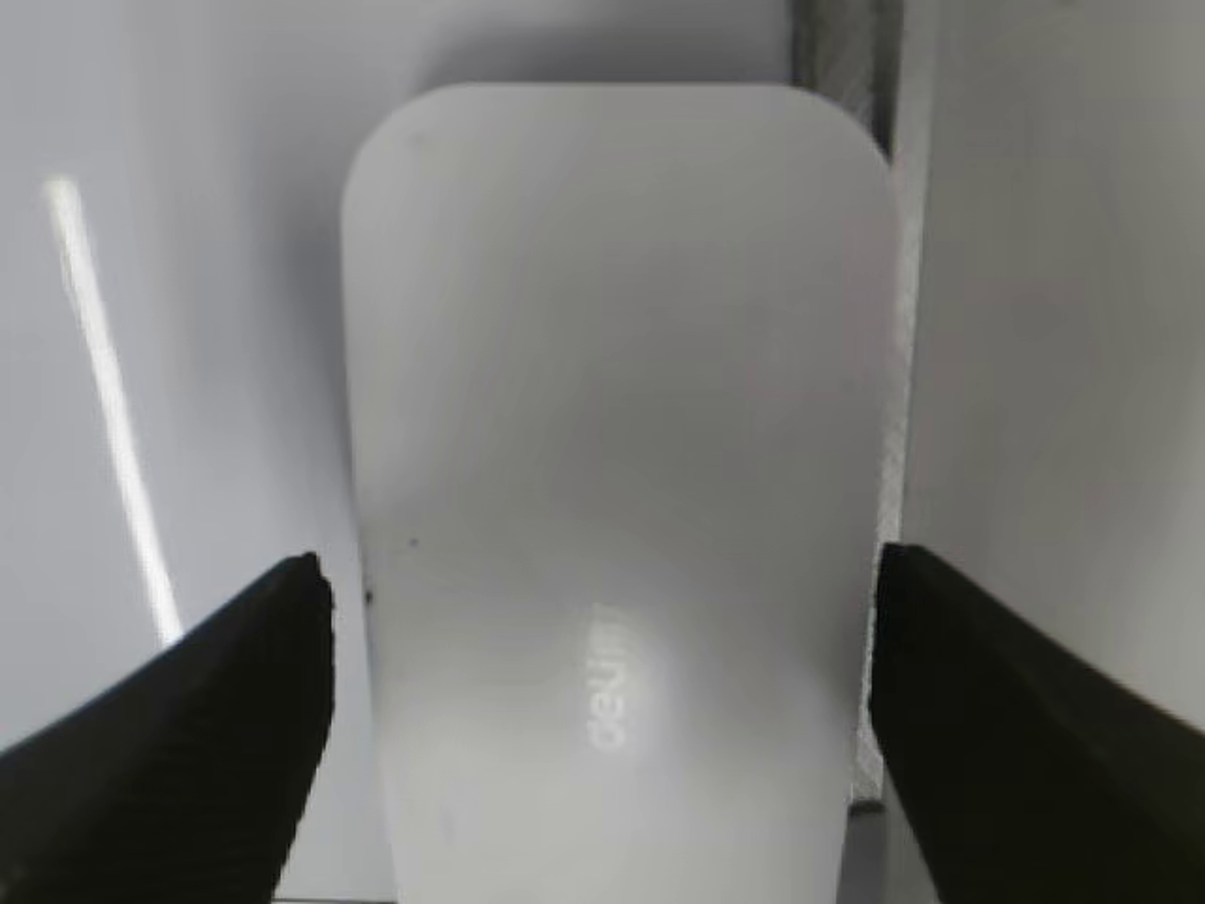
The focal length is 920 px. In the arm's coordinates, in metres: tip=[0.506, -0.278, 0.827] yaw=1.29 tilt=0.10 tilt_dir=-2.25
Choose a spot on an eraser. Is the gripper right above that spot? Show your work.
Eraser: at (614, 490)
Going straight down, the gripper lands at: (597, 611)
Gap right in the picture ≈ 0.002 m
Gap up in the picture ≈ 0.017 m
Picture right, in the arm's axes = (cos(yaw), sin(yaw)) = (cos(1.29), sin(1.29)) = (0.277, 0.961)
Picture up, in the arm's axes = (-sin(yaw), cos(yaw)) = (-0.961, 0.277)
Move = gap right * picture right + gap up * picture up = 0.002 * (0.277, 0.961) + 0.017 * (-0.961, 0.277) = (-0.016, 0.007) m
Goal = tip + move = (0.506, -0.278) + (-0.016, 0.007) = (0.490, -0.271) m
Distance to move = sqrt((-0.016)^2 + 0.007^2) = 0.017 m
Lined up (within 0.02 m)? 0.017 < 0.02, so yes
